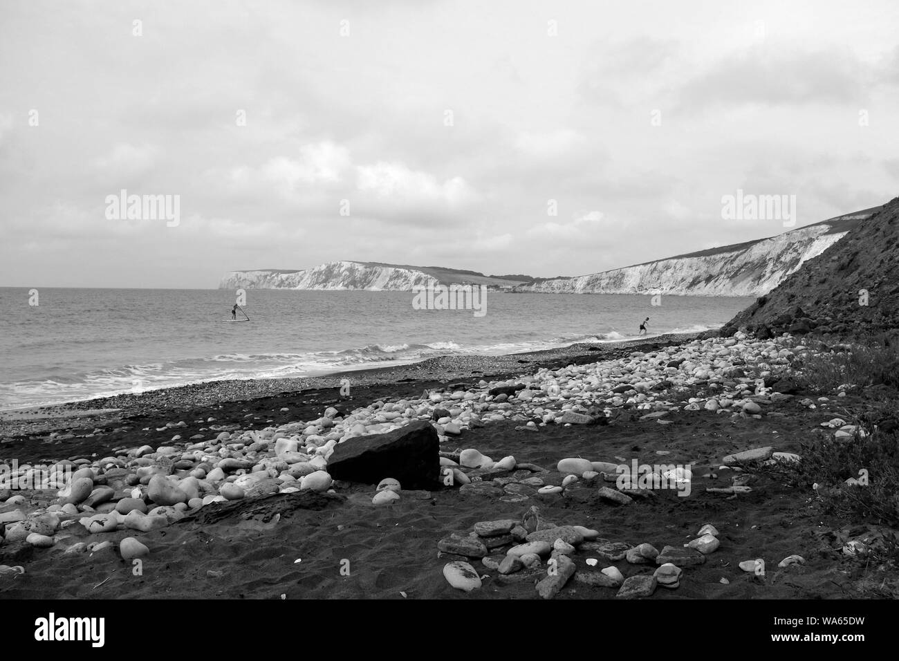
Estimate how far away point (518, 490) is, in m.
5.566
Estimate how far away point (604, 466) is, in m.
6.020
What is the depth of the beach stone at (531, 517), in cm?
449.6
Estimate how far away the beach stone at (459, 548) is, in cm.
412.1
